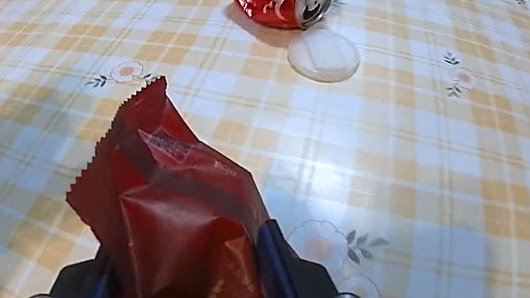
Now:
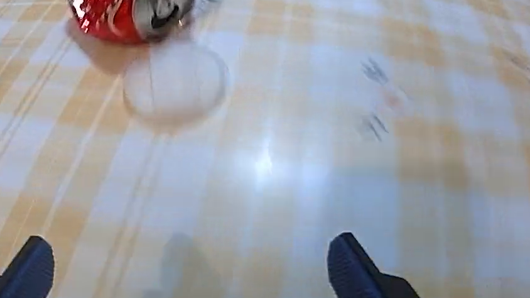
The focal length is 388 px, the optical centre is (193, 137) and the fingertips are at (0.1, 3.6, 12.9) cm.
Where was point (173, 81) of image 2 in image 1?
[326, 54]
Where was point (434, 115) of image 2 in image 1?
[492, 91]
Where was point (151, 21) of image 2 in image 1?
[303, 13]
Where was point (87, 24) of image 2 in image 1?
[250, 10]
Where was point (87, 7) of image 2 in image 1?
out of view
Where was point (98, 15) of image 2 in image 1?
[262, 4]
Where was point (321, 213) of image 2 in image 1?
[431, 139]
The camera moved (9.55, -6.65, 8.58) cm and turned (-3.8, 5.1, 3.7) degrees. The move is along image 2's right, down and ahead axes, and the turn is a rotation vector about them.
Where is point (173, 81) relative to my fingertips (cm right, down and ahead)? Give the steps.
In image 1: (326, 54)
Lens distortion: too large to triangulate
Estimated depth ≈ 25.0 cm
Right of the camera = (x − centre x) × depth ÷ focal length = (173 − 193) × 25.0 ÷ 388 = -1.3 cm
Down from the camera = (y − centre y) × depth ÷ focal length = (81 − 137) × 25.0 ÷ 388 = -3.6 cm
From the fingertips = (right, down, depth) − fingertips = (-1.3, -3.6, 25.0) − (0.1, 3.6, 12.9) = (-1.4, -7.2, 12.1) cm
Would closing now pinch that exact spot? no
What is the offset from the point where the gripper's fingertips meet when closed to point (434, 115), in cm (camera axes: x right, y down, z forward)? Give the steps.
In image 1: (492, 91)
Lens distortion: too large to triangulate
Estimated depth ≈ 21.8 cm
Right of the camera ≈ 15.8 cm
Down from the camera ≈ -1.4 cm
From the fingertips = (right, down, depth) − fingertips = (15.8, -1.4, 21.8) − (0.1, 3.6, 12.9) = (15.7, -5.0, 8.9) cm
Would closing now pinch that exact spot? no
